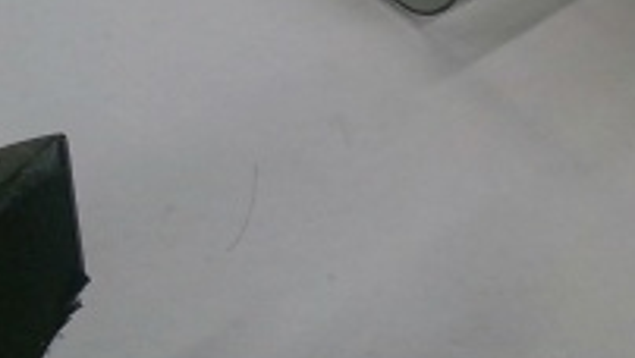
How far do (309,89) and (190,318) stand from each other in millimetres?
72

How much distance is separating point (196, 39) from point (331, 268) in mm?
79

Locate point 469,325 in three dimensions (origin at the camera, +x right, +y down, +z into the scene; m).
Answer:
(0.031, 0.030, 0.139)

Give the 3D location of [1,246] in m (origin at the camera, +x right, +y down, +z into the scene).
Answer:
(-0.032, 0.007, 0.071)

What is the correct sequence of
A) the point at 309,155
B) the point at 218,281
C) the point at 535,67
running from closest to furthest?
the point at 218,281 < the point at 309,155 < the point at 535,67

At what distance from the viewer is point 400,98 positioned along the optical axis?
18.1 centimetres

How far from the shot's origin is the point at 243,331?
132mm

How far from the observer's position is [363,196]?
0.157 m

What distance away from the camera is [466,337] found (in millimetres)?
137

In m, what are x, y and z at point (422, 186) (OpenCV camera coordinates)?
(0.025, 0.002, 0.162)

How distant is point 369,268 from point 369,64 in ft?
0.220

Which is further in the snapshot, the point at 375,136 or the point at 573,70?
the point at 573,70

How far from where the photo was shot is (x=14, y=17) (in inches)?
7.14

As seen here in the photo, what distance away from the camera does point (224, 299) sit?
0.136 metres

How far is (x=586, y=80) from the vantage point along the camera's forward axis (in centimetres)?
19.8

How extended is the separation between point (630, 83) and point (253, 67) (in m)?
0.113

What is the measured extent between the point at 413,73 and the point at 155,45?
2.77 inches

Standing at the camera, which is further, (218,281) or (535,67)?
(535,67)

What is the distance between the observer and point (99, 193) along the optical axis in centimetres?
14.8

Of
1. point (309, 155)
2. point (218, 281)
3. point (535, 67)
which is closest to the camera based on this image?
point (218, 281)

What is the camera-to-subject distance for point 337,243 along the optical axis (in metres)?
0.148

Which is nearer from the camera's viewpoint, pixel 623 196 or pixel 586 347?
pixel 586 347

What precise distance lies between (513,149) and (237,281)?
8.1cm
